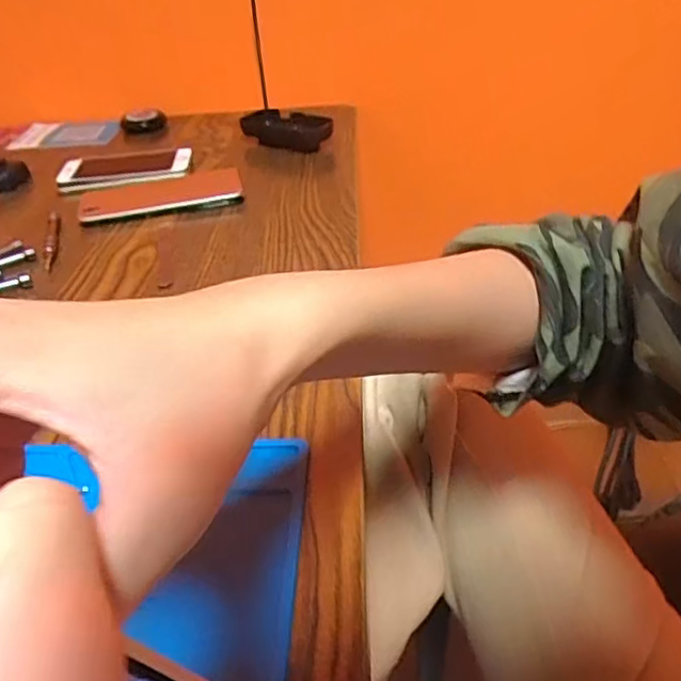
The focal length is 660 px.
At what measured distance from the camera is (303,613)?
27.2 cm

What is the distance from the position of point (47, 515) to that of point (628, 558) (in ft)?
1.486

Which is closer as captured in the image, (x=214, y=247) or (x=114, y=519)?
(x=114, y=519)

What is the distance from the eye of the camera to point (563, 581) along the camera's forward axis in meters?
0.448

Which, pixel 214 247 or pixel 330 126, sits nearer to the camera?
pixel 214 247

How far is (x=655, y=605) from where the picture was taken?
18.42 inches

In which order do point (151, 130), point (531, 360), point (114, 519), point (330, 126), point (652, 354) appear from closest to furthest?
point (114, 519) < point (652, 354) < point (531, 360) < point (330, 126) < point (151, 130)

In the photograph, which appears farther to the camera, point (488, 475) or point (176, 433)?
point (488, 475)

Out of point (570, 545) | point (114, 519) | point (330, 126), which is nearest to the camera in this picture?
point (114, 519)

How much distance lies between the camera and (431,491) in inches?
17.98

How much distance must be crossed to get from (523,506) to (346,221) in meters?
0.274

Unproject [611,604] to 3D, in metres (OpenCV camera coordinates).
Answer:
(0.183, 0.179, 0.445)

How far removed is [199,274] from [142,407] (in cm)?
37.6

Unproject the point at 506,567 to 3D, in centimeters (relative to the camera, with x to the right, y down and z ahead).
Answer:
(11.4, 15.6, 45.2)

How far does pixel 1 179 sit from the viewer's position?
68.4 cm

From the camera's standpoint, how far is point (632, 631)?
44.0 cm

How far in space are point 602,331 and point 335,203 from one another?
1.100 ft

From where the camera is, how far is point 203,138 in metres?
0.771

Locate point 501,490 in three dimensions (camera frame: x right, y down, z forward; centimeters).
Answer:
(11.3, 10.5, 46.0)

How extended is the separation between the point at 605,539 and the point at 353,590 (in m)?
0.262

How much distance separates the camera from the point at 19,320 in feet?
0.466

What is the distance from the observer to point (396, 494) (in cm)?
45.4

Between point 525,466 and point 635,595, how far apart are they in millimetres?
114
